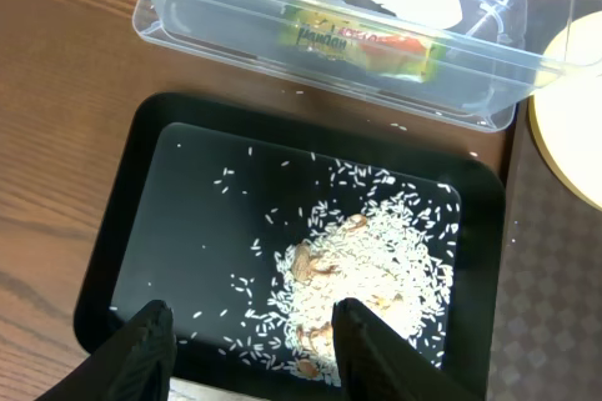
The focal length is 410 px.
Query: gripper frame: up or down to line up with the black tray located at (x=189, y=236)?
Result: down
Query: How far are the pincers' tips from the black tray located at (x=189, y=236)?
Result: approx. 22cm
